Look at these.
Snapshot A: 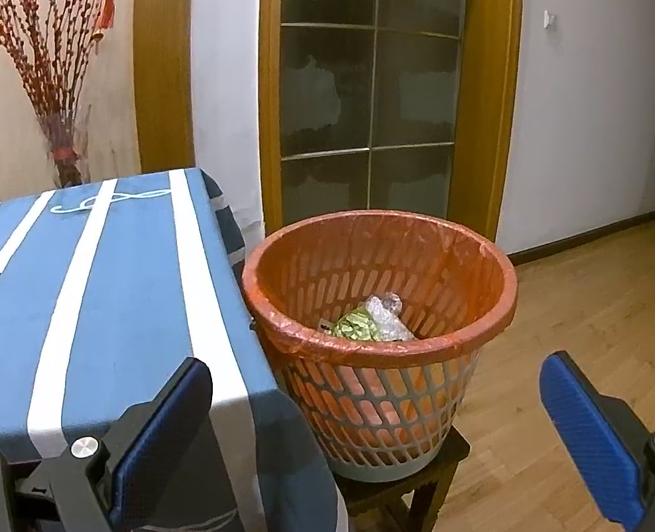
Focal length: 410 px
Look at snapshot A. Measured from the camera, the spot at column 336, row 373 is 34.3 cm away.
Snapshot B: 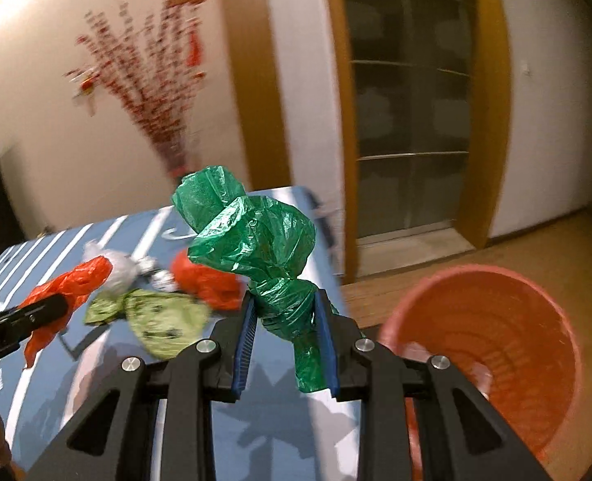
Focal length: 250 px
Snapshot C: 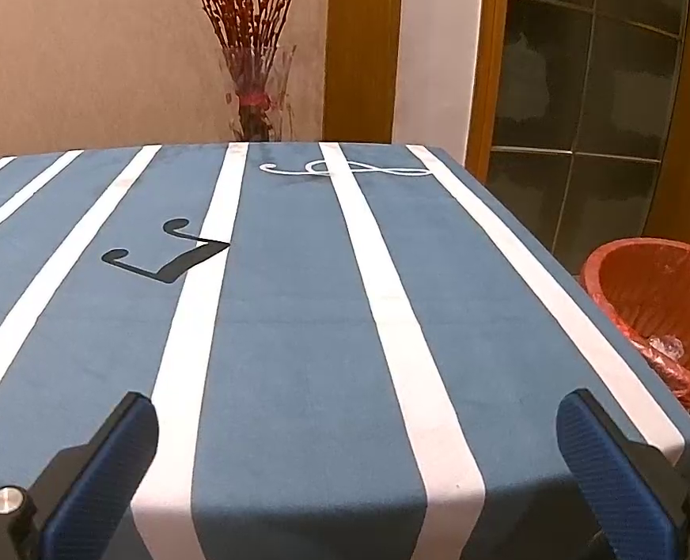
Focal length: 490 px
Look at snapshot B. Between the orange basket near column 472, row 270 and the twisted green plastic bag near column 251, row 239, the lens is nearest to the twisted green plastic bag.
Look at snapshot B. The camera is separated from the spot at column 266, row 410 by 17.1 cm.
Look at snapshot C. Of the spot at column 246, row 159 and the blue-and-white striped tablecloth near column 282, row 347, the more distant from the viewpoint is the spot at column 246, row 159.
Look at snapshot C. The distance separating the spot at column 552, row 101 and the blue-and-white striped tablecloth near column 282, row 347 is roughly 147.9 cm.
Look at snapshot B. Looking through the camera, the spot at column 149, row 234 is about 42.3 cm away.
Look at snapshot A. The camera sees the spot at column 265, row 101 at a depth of 111.0 cm.
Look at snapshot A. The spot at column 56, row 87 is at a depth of 63.1 cm.
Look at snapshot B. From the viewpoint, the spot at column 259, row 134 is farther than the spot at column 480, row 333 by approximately 53.0 cm.
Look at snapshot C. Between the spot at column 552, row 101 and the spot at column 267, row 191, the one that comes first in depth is the spot at column 267, row 191.
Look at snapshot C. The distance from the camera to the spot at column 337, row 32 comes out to 97.1 cm.
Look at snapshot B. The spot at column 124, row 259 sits 28.6 cm from the camera.
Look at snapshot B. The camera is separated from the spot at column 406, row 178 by 134.8 cm.
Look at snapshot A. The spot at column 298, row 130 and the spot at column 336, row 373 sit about 131.5 cm from each other.
